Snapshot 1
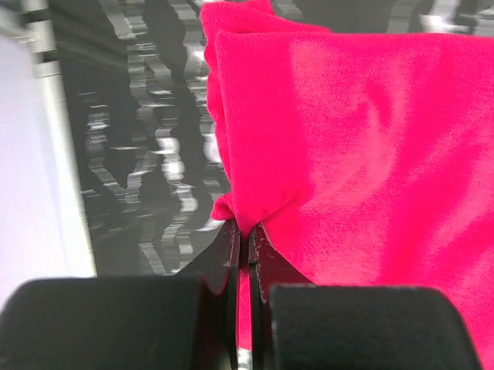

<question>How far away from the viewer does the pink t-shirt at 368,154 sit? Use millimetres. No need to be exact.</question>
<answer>140</answer>
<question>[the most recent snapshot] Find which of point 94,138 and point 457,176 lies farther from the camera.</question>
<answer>point 94,138</answer>
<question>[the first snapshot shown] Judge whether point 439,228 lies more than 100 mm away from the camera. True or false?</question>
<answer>true</answer>
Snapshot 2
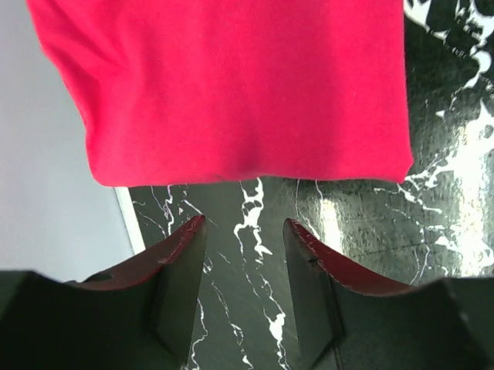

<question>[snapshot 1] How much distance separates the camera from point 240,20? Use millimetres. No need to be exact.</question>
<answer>131</answer>
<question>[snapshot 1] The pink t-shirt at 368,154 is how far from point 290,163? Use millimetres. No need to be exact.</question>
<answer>36</answer>
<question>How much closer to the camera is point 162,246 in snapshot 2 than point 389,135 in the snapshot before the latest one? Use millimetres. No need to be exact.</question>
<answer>34</answer>
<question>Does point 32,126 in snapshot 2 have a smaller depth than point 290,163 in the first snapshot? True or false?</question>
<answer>false</answer>
